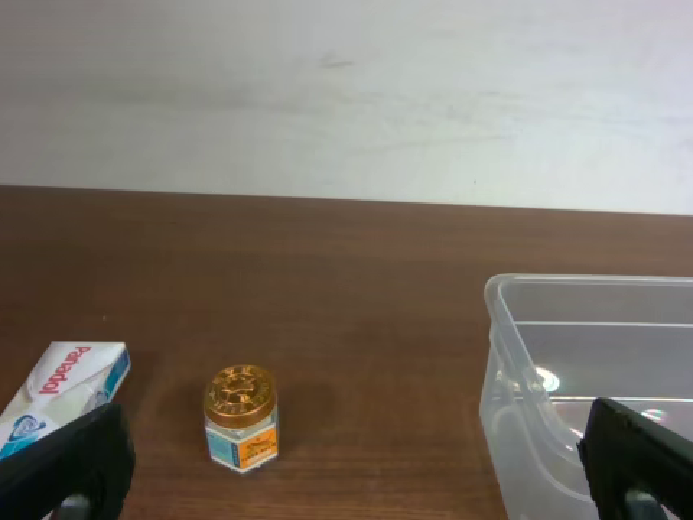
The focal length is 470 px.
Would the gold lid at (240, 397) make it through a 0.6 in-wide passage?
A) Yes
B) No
B) No
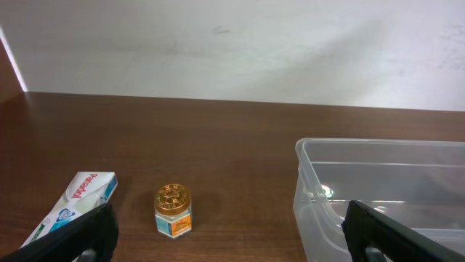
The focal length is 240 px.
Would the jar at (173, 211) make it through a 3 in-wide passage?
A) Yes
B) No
A) Yes
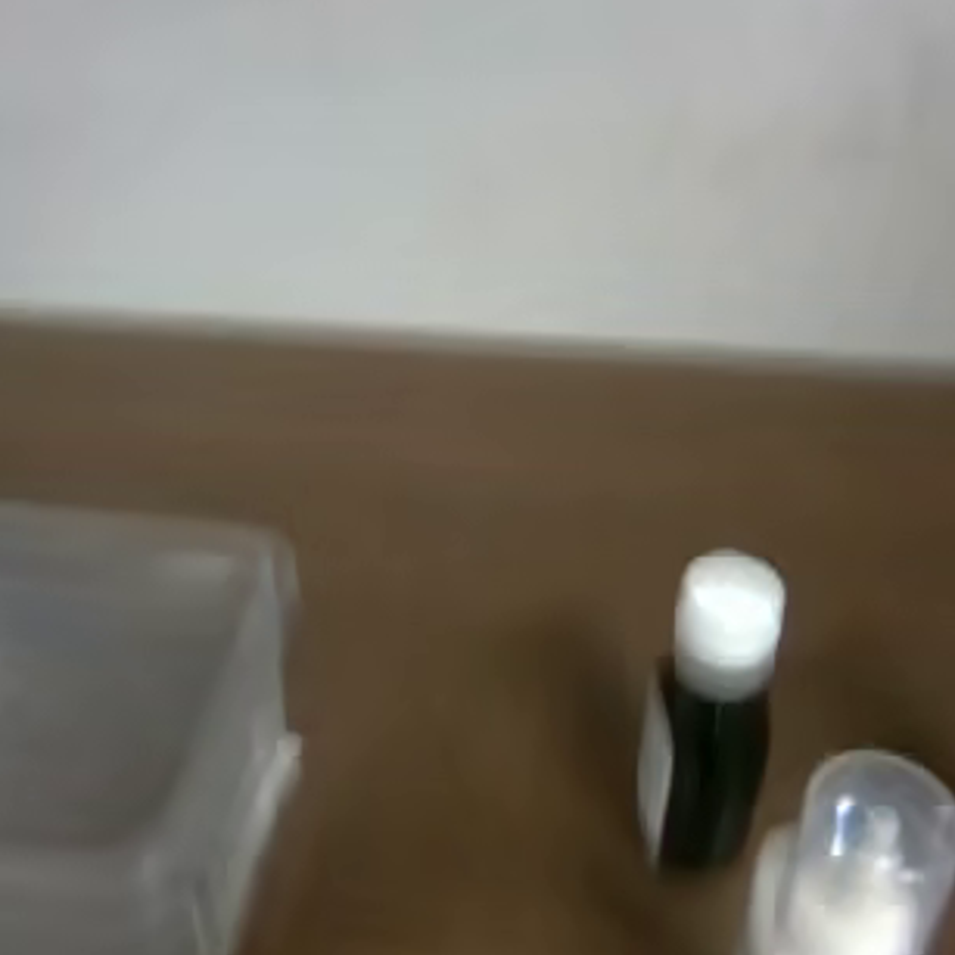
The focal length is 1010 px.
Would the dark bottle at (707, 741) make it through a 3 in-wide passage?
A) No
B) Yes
B) Yes
